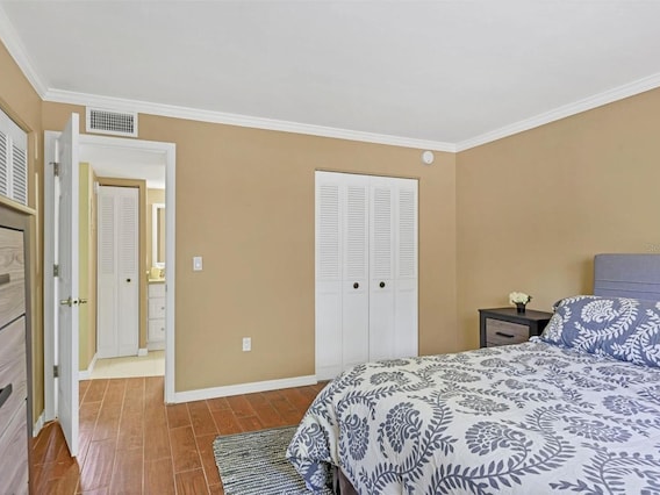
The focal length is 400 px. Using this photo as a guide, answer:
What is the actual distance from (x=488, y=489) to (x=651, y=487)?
1.18ft

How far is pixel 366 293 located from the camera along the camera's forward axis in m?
4.04

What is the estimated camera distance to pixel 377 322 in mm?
4086

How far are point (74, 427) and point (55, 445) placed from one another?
0.34 meters

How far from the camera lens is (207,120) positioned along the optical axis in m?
3.32

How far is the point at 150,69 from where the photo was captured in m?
2.52

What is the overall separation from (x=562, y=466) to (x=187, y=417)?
8.34 ft

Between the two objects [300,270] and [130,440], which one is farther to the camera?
[300,270]

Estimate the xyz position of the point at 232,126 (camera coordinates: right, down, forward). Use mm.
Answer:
(-832, -1038, 3420)

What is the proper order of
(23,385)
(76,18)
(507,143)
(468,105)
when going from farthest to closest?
(507,143) → (468,105) → (76,18) → (23,385)

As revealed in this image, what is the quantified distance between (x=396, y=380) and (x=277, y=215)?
2.17 meters

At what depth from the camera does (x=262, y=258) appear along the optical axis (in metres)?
3.52

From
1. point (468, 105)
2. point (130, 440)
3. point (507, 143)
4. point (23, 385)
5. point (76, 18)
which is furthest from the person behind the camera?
point (507, 143)

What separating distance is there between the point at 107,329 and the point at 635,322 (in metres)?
4.87

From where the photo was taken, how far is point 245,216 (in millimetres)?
3463

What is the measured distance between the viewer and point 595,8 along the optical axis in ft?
6.50

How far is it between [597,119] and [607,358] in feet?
6.02

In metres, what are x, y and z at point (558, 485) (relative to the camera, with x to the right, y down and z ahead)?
(0.56, 0.58, 1.01)

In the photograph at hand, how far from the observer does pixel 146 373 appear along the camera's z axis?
4.00 metres

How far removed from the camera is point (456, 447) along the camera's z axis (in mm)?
1231

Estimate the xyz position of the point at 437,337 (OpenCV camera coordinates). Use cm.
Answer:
(115, 97, 438)

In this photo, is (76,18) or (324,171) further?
(324,171)

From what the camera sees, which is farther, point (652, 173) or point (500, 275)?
point (500, 275)
